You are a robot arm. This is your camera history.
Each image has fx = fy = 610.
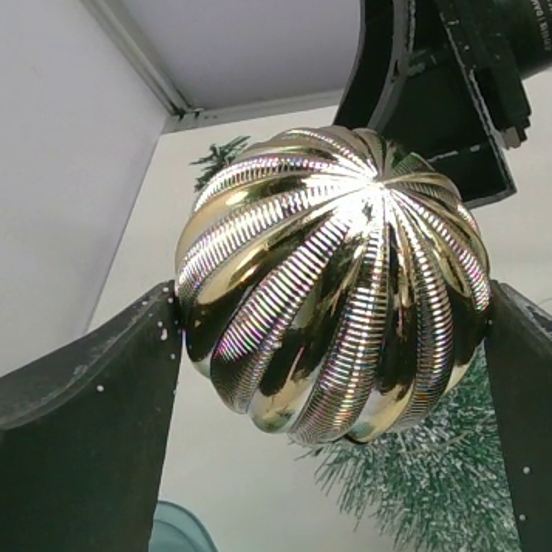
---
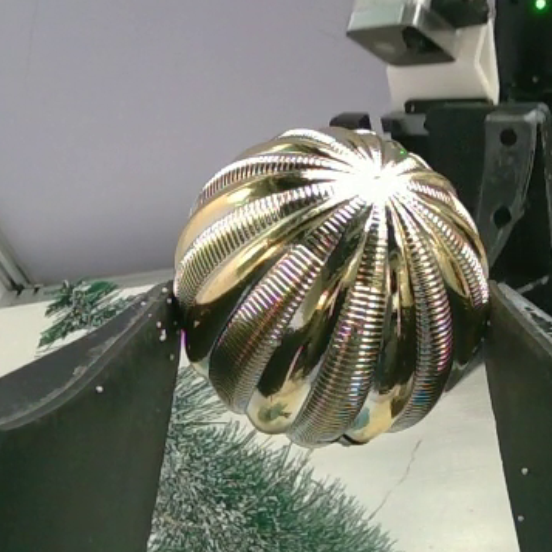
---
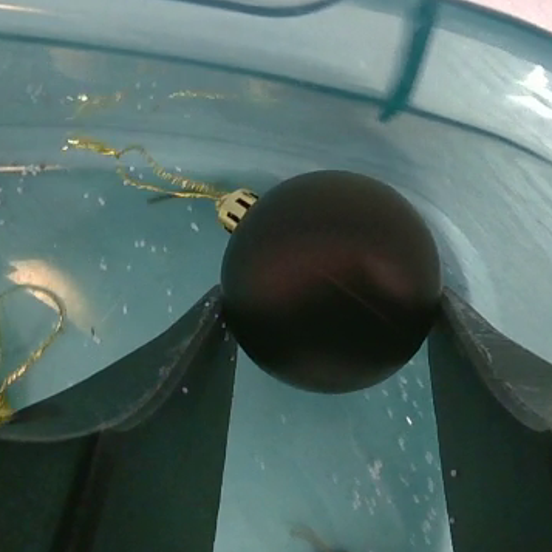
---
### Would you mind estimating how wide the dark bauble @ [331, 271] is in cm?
4.6 cm

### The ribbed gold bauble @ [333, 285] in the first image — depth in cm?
12.4 cm

